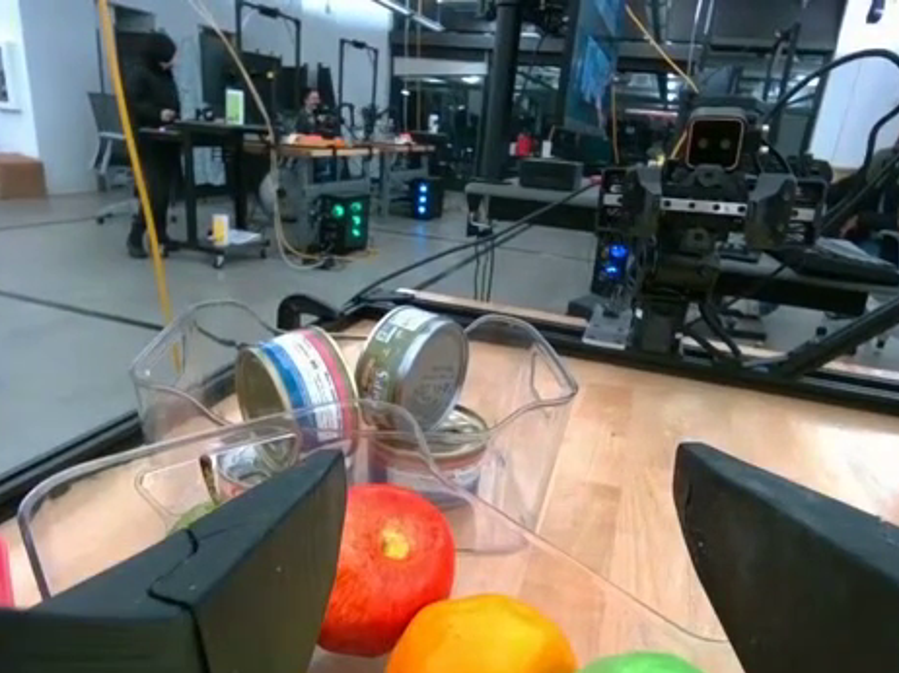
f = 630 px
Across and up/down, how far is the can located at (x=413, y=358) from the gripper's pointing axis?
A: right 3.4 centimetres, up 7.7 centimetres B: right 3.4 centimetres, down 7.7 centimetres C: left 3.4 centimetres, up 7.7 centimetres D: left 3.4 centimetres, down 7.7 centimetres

D

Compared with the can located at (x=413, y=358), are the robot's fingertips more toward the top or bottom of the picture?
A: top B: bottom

B

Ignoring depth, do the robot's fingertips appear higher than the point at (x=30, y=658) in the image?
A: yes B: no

A

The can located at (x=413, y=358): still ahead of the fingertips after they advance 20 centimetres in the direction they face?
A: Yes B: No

A

